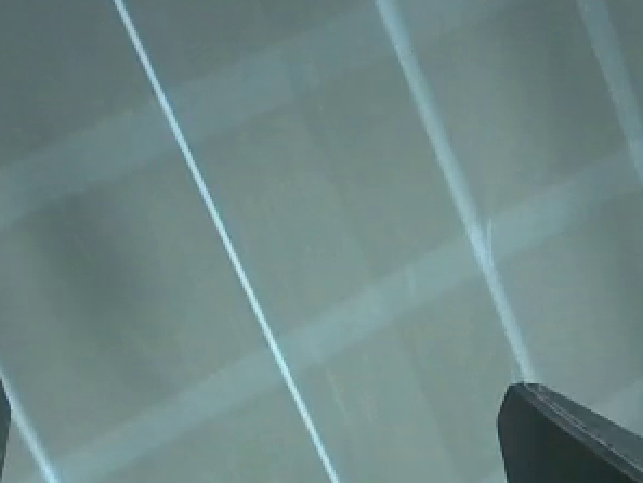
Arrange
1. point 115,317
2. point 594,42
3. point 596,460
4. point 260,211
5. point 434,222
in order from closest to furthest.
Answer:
point 596,460, point 115,317, point 260,211, point 434,222, point 594,42

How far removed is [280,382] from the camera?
358 mm

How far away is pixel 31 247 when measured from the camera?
1.044 feet

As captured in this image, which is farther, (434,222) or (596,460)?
(434,222)

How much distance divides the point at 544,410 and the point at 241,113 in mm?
245

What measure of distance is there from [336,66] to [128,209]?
10.8 cm

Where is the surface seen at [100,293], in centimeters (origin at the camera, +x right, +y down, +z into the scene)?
(-8.7, 2.0, 32.8)

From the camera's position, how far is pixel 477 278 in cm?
39.6

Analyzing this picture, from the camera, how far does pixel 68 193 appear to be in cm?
32.4

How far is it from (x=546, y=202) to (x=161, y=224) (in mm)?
185

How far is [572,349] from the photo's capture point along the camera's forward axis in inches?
16.40

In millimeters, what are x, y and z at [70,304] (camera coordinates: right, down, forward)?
(-97, 24, 324)

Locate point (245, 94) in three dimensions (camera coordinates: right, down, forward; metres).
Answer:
(-0.031, -0.060, 0.352)

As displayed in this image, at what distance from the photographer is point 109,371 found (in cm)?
32.9

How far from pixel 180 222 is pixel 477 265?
0.140 meters

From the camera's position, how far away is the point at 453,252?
390mm

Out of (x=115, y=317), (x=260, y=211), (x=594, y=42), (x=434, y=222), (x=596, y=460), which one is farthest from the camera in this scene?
(x=594, y=42)

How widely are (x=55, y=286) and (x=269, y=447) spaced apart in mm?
112

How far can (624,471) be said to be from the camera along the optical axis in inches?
3.96

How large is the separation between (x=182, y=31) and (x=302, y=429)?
17.2cm

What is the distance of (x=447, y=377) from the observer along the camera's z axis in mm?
389

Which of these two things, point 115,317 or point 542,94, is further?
point 542,94

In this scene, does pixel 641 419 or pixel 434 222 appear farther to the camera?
pixel 641 419
